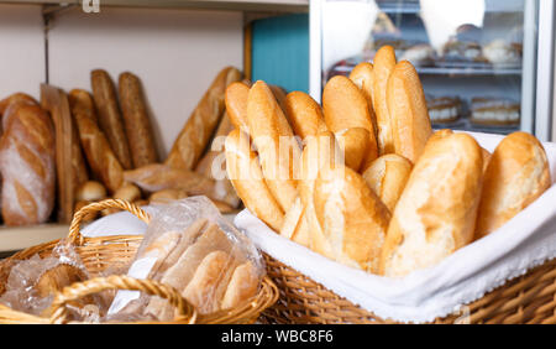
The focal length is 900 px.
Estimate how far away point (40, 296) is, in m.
1.271
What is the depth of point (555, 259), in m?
1.176
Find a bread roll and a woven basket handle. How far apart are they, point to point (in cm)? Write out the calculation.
Bread roll: at (435, 206), depth ≈ 110.2 cm
Woven basket handle: at (119, 285), depth ≈ 103.3 cm
Gap in the image plane ≈ 38.4 cm
Depth gap = 110.2 - 103.3 = 6.9 cm
Distance = √(gap in the image plane² + depth gap²) = √(38.4² + 6.9²) = 39.0 cm
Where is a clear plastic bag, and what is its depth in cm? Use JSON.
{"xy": [190, 262], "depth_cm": 121.3}
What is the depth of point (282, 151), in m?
1.383
